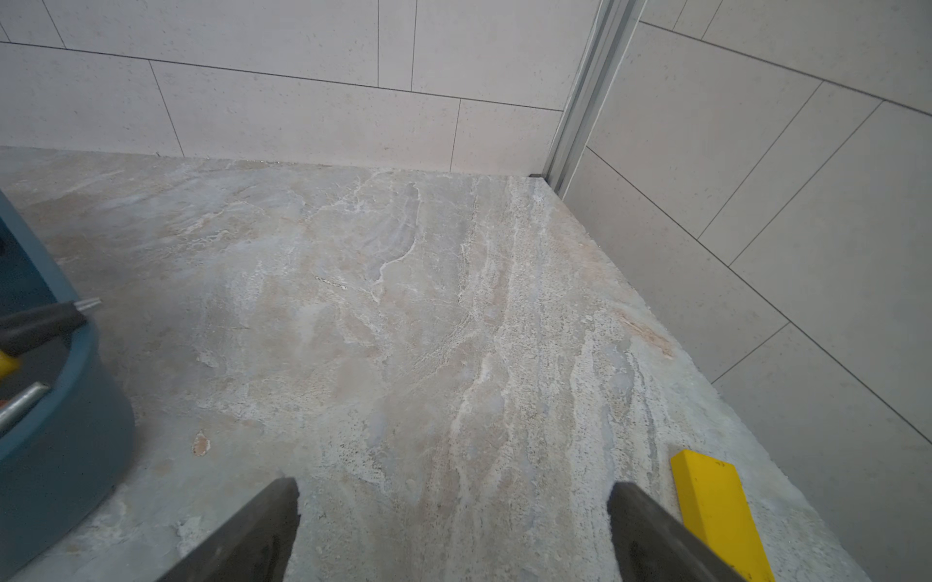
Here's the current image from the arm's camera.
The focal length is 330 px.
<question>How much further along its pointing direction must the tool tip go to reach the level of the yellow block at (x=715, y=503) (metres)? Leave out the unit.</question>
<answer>0.052</answer>
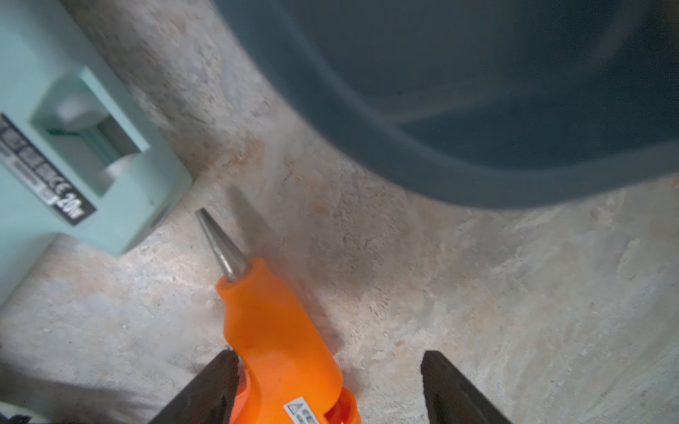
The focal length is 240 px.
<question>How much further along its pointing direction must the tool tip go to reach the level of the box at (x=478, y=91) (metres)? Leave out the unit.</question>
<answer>0.041</answer>
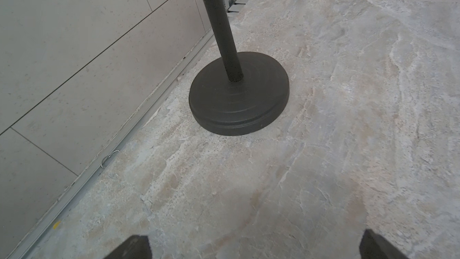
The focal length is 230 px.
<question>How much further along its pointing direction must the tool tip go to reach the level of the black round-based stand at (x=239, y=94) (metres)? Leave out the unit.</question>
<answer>0.152</answer>
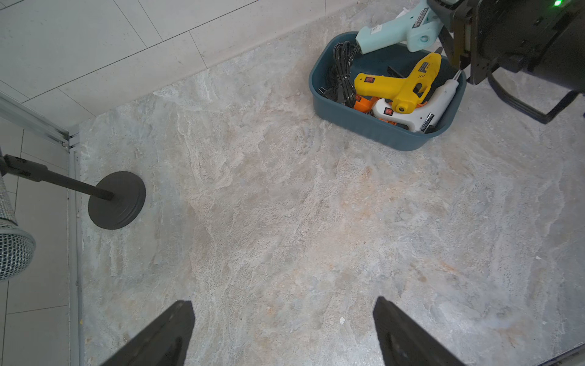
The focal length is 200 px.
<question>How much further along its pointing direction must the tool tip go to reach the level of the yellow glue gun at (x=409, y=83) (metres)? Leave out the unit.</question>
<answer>0.326</answer>
